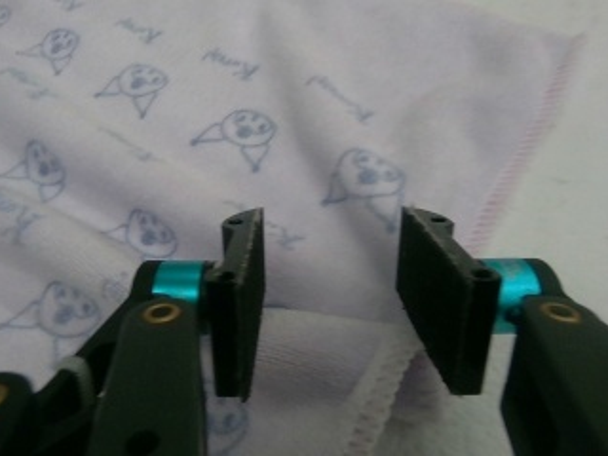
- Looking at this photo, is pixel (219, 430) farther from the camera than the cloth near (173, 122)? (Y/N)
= N
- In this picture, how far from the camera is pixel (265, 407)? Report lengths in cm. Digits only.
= 9.0
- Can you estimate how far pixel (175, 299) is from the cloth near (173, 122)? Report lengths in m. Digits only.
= 0.086
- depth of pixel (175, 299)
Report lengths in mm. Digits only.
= 73
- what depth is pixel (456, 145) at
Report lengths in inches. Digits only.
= 5.4
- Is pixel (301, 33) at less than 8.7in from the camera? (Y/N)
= Y
